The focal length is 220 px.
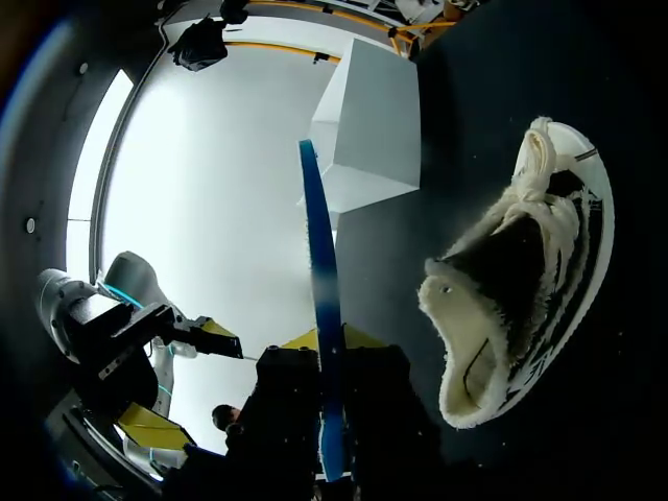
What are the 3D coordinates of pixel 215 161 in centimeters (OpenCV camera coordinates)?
(-82.1, -59.6, 126.3)

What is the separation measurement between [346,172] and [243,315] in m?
1.41

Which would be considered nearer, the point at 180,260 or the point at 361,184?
the point at 361,184

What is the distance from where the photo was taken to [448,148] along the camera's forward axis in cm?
25.1

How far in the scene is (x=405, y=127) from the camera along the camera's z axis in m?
0.30

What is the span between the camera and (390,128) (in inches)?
11.55

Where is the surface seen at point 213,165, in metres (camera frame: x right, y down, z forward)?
(-0.833, -0.566, 1.263)

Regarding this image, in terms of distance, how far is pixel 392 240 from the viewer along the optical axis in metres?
0.37

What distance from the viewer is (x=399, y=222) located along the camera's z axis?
36.2cm

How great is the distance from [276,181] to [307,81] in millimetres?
869

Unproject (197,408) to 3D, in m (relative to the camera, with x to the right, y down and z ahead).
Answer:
(-1.135, 1.321, 1.179)

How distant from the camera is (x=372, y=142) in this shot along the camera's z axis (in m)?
0.28

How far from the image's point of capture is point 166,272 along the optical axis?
1200mm

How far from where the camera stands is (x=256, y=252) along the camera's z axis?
1.41 metres

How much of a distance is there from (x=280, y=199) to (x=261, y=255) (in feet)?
1.28

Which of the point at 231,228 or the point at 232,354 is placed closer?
the point at 232,354

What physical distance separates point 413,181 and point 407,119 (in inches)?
4.27

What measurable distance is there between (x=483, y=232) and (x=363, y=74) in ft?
1.06

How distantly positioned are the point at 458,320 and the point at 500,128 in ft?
0.68

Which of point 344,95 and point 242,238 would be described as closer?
point 344,95

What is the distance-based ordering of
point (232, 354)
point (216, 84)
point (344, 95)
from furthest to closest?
point (216, 84), point (344, 95), point (232, 354)

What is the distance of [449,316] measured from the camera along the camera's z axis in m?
0.14

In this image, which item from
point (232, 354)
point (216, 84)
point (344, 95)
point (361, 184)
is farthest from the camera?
point (216, 84)
